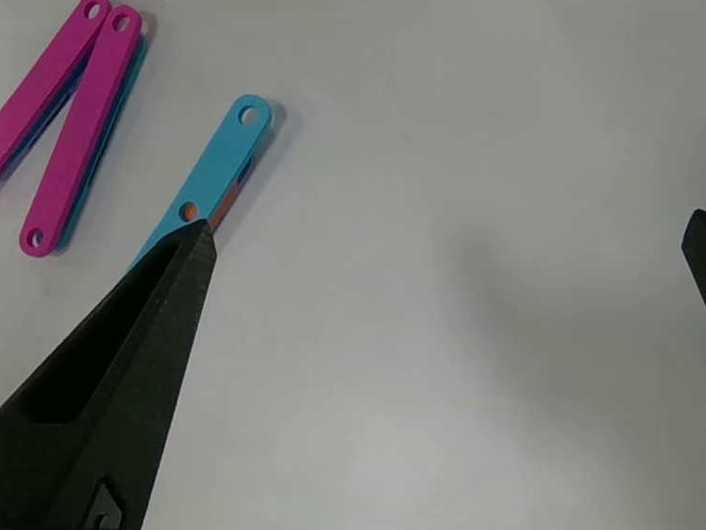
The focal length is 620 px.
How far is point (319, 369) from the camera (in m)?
0.254
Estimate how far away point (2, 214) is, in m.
0.312
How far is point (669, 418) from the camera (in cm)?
21.7
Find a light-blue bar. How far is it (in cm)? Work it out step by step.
Position in the image: (218, 162)
Endpoints: (187, 179), (230, 207)
Apparent span = sqrt((230 - 187)**2 + (207 - 179)**2) = 51 px
Actual span ~ 2.2 cm
Depth = focal length * actual span / apparent span = 620 * 2.2 / 51 = 26.7 cm
